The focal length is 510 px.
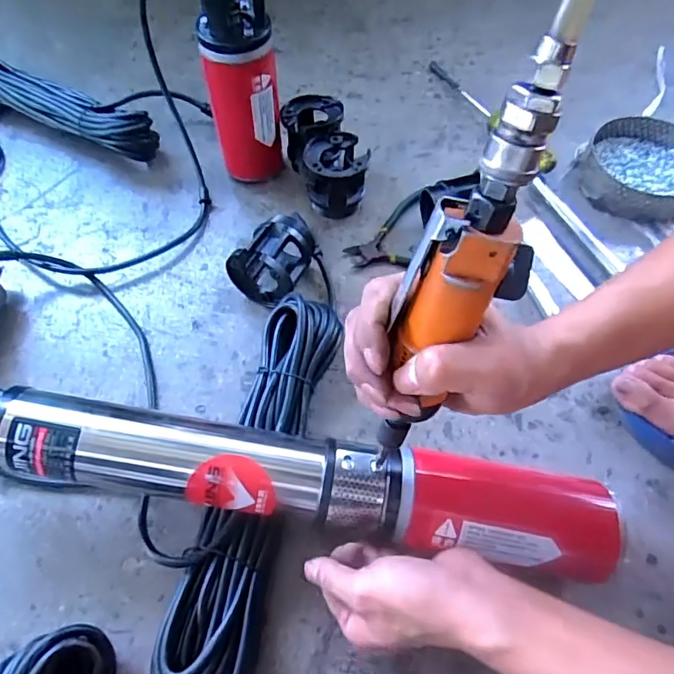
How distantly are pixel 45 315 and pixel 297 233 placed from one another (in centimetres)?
29.2

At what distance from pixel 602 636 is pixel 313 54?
807 mm

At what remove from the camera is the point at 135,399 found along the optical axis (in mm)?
491

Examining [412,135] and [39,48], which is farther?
[39,48]

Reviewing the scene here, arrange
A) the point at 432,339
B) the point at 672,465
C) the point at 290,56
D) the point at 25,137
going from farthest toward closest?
1. the point at 290,56
2. the point at 25,137
3. the point at 672,465
4. the point at 432,339

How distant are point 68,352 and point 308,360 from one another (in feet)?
0.853

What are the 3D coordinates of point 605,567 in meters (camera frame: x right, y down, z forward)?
(0.192, 0.166, 0.377)

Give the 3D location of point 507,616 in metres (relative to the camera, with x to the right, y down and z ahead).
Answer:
(0.097, 0.160, 0.298)

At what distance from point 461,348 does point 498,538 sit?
18.4cm

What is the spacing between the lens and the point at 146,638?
39.7 cm

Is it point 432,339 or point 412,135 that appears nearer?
point 432,339

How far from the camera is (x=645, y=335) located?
30.8cm

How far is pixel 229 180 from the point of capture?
643 millimetres

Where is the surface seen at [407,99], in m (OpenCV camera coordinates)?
(0.101, -0.346, 0.741)

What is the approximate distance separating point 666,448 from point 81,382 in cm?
55.7

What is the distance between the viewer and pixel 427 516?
1.234ft

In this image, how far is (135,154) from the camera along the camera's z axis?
0.638 metres

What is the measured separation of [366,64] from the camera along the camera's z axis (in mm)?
778

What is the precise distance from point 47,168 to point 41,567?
50.1 cm

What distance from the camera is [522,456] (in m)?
0.468

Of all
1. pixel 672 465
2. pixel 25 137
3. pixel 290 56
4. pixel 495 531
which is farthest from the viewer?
pixel 290 56

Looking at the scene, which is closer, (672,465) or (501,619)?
(501,619)

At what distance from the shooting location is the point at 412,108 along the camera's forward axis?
28.75 inches
